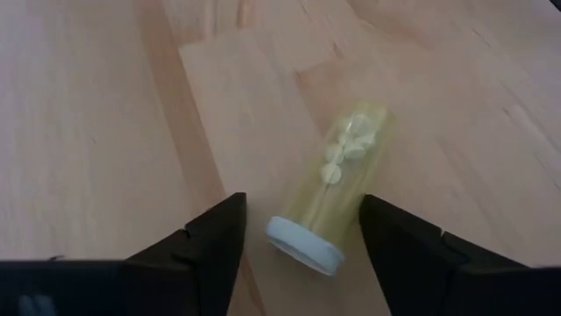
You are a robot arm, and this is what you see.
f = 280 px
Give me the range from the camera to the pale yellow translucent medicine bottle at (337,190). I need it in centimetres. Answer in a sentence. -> Seen from the camera, the pale yellow translucent medicine bottle at (337,190) lies at a depth of 10.9 cm.
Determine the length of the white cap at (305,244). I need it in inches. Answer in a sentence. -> Along its longest axis, the white cap at (305,244) measures 1.1 in.
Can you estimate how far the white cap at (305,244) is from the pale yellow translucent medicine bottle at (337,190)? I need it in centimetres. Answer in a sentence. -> distance from the pale yellow translucent medicine bottle at (337,190) to the white cap at (305,244) is roughly 2.6 cm
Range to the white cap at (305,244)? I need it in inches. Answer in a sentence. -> The range from the camera to the white cap at (305,244) is 3.8 in.
